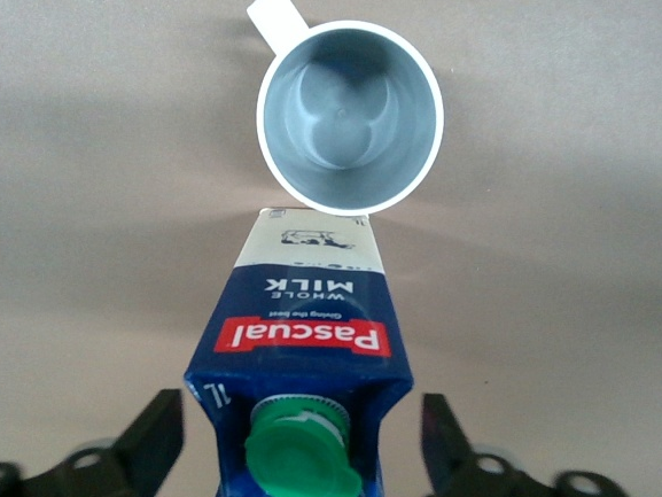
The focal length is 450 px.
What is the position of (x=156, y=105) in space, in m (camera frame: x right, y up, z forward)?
(-0.110, 0.090, 0.280)

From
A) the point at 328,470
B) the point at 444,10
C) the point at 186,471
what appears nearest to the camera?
the point at 186,471

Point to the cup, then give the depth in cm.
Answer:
(351, 115), 28.1 cm

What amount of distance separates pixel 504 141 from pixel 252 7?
0.177 meters

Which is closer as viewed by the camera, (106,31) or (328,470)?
(328,470)

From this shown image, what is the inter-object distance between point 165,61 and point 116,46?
0.099ft

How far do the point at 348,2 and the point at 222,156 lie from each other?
0.121 metres

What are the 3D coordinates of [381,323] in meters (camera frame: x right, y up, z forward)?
(0.017, -0.025, 0.149)

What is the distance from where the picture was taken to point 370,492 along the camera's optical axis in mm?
88

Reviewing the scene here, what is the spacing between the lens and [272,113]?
22.1cm

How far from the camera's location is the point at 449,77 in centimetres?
27.4

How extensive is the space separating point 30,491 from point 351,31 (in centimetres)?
18.5

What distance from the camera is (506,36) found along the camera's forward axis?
10.50 inches

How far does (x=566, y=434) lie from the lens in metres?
0.368

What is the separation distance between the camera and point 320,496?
0.119m

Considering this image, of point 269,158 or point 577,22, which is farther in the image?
point 577,22

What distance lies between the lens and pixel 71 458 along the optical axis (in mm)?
105

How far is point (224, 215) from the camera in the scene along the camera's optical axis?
0.304 metres

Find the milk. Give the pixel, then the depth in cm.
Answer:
(304, 328), 14.1 cm
